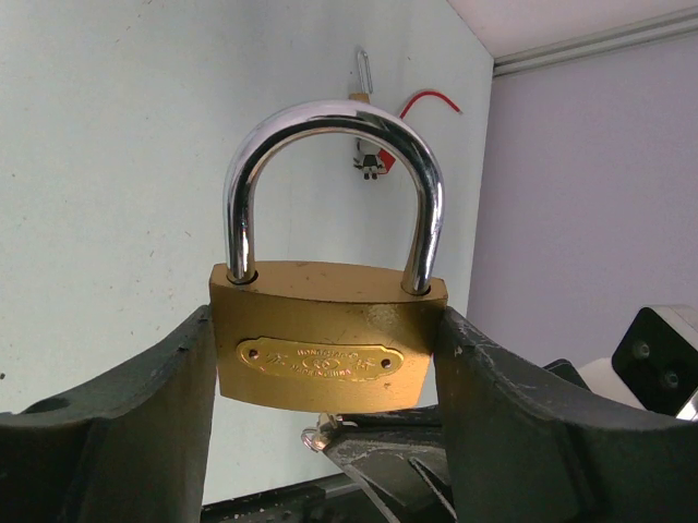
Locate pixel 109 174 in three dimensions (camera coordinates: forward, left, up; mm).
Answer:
(354, 183, 66)

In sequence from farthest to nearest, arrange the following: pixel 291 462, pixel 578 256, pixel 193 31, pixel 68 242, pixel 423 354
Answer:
pixel 578 256, pixel 291 462, pixel 193 31, pixel 68 242, pixel 423 354

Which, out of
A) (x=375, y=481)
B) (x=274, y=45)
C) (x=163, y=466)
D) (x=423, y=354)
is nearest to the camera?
(x=163, y=466)

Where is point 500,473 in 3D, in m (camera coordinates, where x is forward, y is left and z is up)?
(0.086, -0.028, -0.039)

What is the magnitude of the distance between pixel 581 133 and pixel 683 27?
0.20m

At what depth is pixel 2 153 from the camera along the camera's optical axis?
11.82 inches

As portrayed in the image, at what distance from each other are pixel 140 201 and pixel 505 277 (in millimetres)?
653

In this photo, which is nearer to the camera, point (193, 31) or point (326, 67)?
point (193, 31)

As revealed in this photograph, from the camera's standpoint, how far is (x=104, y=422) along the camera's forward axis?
63 mm

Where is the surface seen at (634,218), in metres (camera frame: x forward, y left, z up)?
(0.734, -0.443, 0.067)

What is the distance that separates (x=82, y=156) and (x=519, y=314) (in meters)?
0.70

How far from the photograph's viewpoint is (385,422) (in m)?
0.19

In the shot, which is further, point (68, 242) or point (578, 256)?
point (578, 256)

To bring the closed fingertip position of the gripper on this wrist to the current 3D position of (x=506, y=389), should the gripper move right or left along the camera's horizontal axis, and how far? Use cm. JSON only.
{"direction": "right", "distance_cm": 3.3}

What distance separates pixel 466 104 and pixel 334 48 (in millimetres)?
332

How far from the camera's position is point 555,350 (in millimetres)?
769

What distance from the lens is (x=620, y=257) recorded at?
0.74 meters

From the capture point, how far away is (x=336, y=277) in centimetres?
13.7

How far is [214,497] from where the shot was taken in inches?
17.24

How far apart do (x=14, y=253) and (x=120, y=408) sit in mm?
302

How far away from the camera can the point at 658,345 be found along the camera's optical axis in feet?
0.69

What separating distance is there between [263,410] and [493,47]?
75.1 centimetres

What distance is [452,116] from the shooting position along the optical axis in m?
0.76

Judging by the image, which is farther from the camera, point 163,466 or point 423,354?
point 423,354

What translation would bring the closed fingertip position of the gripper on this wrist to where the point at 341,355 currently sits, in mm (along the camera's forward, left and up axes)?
(-13, -3, -8)

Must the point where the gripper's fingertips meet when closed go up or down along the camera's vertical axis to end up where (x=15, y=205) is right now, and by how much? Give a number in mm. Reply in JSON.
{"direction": "up", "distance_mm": 57}

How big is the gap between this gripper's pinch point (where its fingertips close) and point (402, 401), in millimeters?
34
